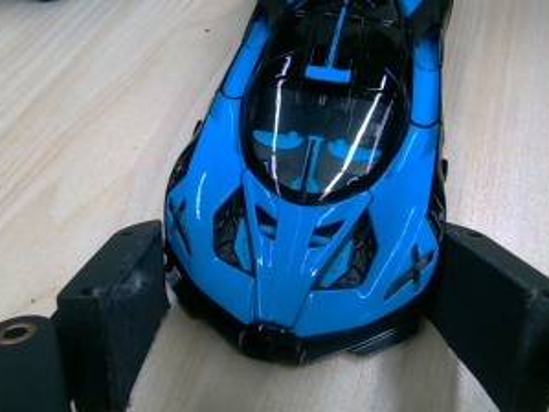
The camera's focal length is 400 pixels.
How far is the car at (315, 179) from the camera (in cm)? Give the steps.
Real size ~ 6.1 cm
Edge pixels: (170, 175), (440, 184)
Size in pixels = sqrt((440 - 170)**2 + (184 - 175)**2) = 270 px
Depth = focal length * real size / size in pixels = 400 * 6.1 / 270 = 9.0 cm
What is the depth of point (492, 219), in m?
0.116
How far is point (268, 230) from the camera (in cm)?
8.3
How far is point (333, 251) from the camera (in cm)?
8.1
